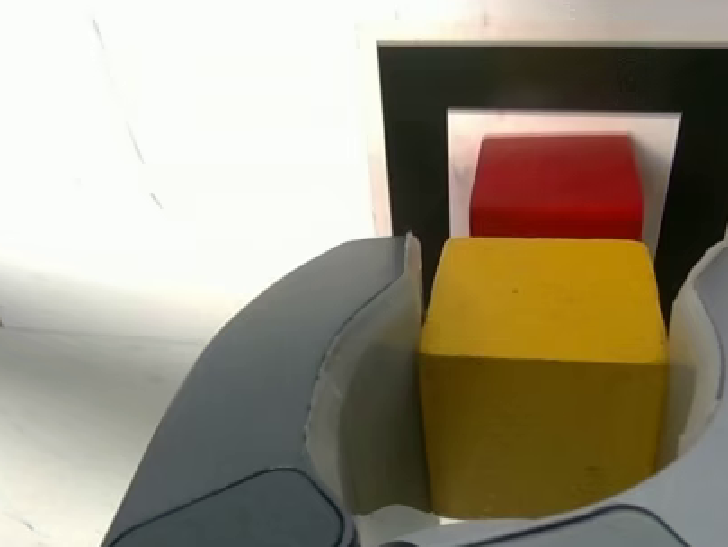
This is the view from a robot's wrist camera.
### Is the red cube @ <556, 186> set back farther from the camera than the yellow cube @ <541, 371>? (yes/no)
Yes

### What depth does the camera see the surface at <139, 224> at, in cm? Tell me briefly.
Its depth is about 23.9 cm.

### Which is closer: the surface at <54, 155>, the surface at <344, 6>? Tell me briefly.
The surface at <344, 6> sits closer.

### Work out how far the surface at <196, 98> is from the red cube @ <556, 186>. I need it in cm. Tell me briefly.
About 10.6 cm apart.

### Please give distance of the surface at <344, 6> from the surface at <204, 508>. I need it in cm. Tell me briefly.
14.4 cm or so.

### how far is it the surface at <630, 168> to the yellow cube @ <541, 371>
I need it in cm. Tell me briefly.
~8.5 cm

